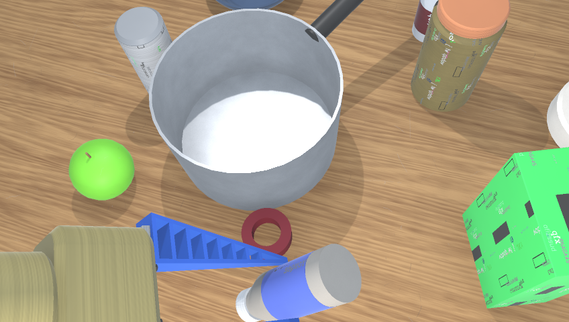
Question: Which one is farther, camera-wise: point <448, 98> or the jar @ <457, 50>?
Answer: point <448, 98>

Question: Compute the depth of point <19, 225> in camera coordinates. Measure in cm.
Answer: 56.9

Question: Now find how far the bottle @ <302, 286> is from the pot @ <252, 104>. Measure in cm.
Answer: 30.9

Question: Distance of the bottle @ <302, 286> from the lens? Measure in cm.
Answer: 36.1

